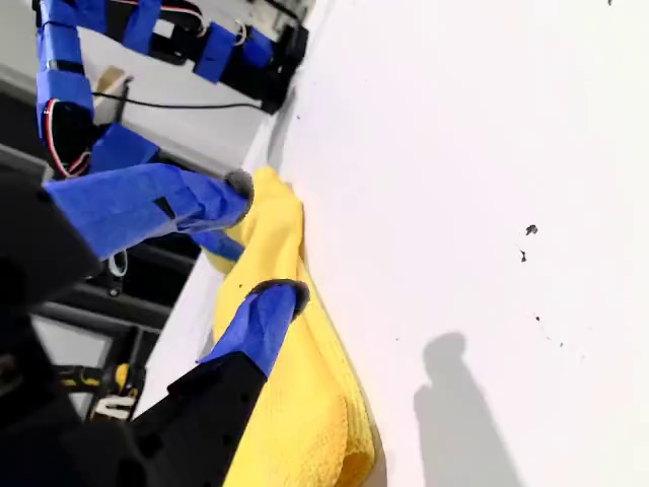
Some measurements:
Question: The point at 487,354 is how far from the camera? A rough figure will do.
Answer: 137 mm

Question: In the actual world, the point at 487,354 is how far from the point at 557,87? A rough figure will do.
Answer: 92 mm

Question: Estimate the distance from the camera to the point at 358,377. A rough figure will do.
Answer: 194 mm

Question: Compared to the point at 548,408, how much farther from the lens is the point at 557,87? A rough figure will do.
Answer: 41 mm

